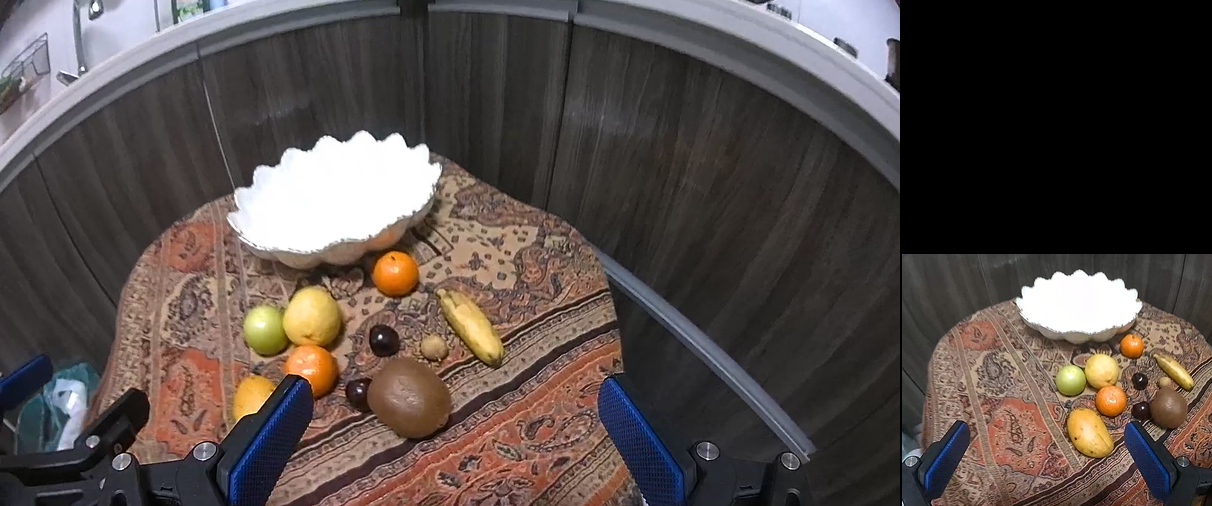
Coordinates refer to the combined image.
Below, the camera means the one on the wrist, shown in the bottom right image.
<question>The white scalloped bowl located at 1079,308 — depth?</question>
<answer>18.0 inches</answer>
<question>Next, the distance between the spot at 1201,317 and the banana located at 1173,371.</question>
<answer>11.1 inches</answer>
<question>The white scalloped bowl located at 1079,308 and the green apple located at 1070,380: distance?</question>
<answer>10.1 inches</answer>
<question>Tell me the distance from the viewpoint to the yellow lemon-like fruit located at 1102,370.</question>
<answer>10.8 inches</answer>
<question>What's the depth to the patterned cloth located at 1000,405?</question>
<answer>11.7 inches</answer>
